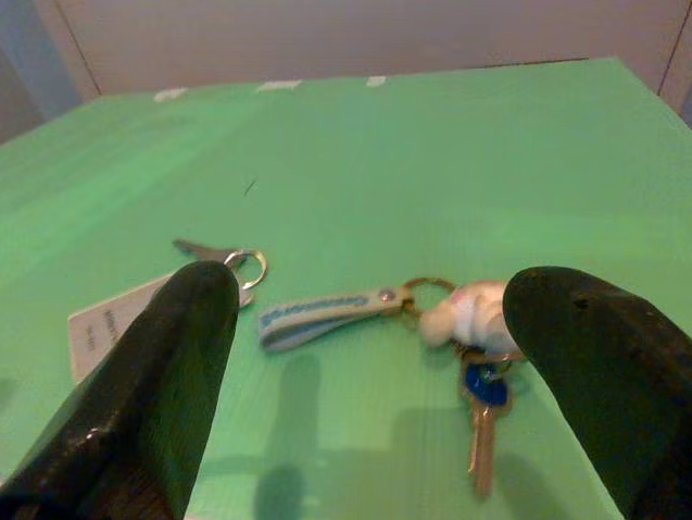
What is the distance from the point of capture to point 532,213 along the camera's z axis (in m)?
0.23

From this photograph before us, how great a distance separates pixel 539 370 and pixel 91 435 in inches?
3.25

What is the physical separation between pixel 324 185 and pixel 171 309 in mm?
211

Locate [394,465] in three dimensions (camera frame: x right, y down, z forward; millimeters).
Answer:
(15, 62, 134)

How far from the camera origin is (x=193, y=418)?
0.240 ft

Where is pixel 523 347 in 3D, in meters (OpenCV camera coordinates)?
(0.040, 0.020, 0.100)

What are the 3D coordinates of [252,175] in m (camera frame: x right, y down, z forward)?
(-0.065, -0.059, 0.304)

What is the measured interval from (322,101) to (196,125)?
4.81 inches

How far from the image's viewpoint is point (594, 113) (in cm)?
31.6

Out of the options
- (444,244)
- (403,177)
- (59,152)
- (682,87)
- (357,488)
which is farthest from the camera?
(682,87)

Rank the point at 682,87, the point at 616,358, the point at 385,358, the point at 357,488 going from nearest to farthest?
the point at 616,358 → the point at 357,488 → the point at 385,358 → the point at 682,87

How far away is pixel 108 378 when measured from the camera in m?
0.06

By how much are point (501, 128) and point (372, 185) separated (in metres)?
0.12

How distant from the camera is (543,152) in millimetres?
278

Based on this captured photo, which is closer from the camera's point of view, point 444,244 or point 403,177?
point 444,244

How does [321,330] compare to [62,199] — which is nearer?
[321,330]

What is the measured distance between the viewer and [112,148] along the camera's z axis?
15.44 inches

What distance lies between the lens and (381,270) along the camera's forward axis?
204mm

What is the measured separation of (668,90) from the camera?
58.8 cm

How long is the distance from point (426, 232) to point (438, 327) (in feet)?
0.25

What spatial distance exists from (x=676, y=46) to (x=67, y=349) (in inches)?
28.54

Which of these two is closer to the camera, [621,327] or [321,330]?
[621,327]

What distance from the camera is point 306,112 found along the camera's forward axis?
0.40 metres
